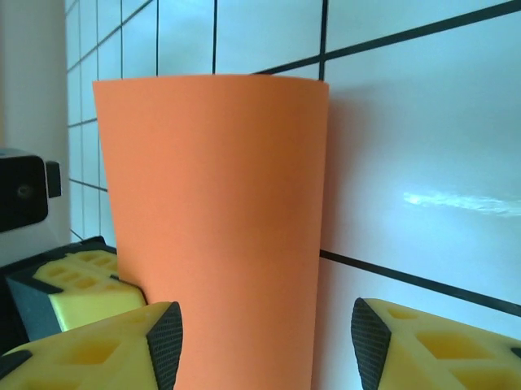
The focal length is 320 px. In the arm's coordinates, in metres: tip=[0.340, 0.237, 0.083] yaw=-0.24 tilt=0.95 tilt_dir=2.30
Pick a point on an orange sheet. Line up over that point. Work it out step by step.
Orange sheet: at (216, 228)
Where the gripper would land: (391, 276)
Gap right in the picture ≈ -0.034 m
Gap up in the picture ≈ 0.024 m
Picture right, in the arm's axes = (cos(yaw), sin(yaw)) = (cos(-0.24), sin(-0.24)) = (0.971, -0.238)
Picture up, in the arm's axes = (-sin(yaw), cos(yaw)) = (0.238, 0.971)
Move = gap right · picture right + gap up · picture up = -0.034 · (0.971, -0.238) + 0.024 · (0.238, 0.971) = (-0.027, 0.031) m
Goal = tip + move = (0.340, 0.237) + (-0.027, 0.031) = (0.313, 0.268) m
Distance to move = √((-0.027)² + 0.031²) = 0.041 m
Lined up already (within 0.02 m)? 0.041 ≥ 0.02, so no
